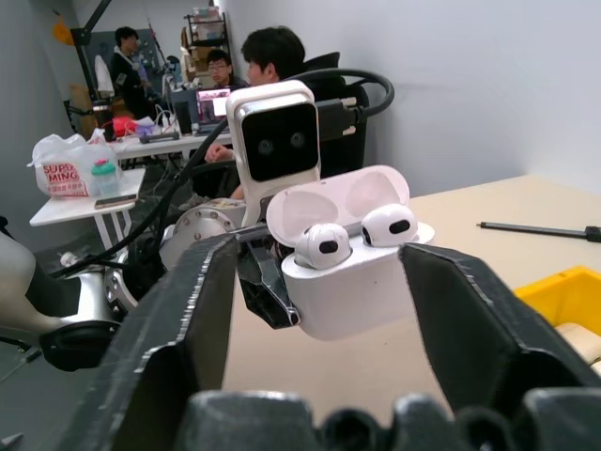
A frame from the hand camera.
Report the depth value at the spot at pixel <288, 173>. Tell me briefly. The z-distance from the camera to the spot at pixel <288, 173> is 20.7 cm.
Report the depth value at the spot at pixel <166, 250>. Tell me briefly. The z-distance from the camera to the spot at pixel <166, 250> is 29.4 cm.
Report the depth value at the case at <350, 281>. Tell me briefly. The z-distance from the camera to the case at <350, 281> is 13.7 cm.
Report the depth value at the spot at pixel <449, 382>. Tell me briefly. The z-distance from the camera to the spot at pixel <449, 382> is 7.7 cm.
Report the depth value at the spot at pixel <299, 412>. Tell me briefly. The z-distance from the camera to the spot at pixel <299, 412> is 5.1 cm.
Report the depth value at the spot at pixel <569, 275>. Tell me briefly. The z-distance from the camera to the spot at pixel <569, 275> is 35.2 cm.
